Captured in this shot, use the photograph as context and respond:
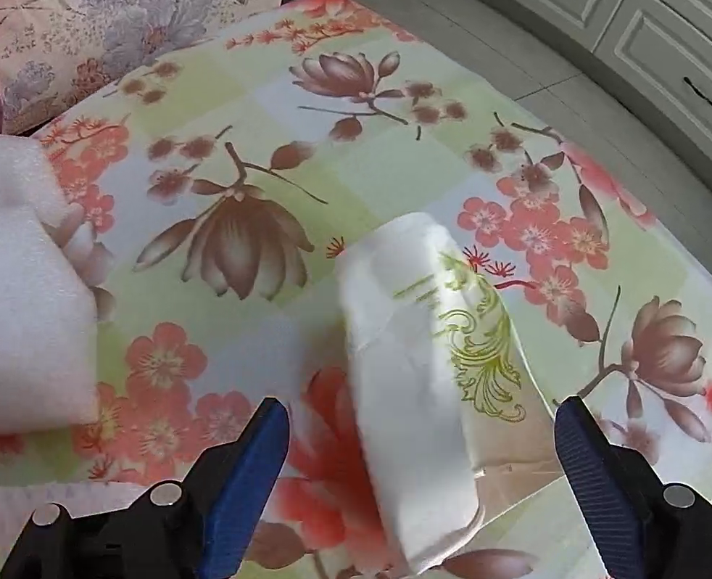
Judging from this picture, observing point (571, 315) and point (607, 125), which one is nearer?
point (571, 315)

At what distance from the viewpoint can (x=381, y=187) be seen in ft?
0.64

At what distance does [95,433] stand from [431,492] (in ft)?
0.39

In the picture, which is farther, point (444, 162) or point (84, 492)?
point (444, 162)

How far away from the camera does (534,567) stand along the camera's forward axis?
4.96 inches

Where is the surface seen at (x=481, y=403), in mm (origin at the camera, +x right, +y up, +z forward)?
(43, -40, 146)

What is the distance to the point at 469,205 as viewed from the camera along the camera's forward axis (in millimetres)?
193

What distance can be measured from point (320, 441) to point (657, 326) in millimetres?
158

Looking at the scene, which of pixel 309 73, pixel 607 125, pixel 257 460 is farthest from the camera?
pixel 607 125

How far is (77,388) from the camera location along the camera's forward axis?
12.0 cm

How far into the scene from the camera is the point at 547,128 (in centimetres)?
22.3

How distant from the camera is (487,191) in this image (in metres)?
0.20

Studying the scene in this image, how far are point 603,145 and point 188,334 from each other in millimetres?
1349

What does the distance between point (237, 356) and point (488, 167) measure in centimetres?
14.3

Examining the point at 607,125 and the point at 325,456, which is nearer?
the point at 325,456

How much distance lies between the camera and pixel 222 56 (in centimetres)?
23.2

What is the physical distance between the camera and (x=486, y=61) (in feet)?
4.16

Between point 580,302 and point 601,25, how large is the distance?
1.46m

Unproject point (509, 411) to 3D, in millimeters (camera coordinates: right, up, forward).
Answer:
(53, -43, 147)

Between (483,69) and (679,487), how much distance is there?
142.7cm

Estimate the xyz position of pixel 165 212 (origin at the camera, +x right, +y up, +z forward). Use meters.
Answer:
(-0.084, 0.033, 0.181)

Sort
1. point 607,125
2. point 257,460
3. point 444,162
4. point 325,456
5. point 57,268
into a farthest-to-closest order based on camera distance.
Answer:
point 607,125, point 444,162, point 325,456, point 57,268, point 257,460

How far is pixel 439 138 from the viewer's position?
0.21 m
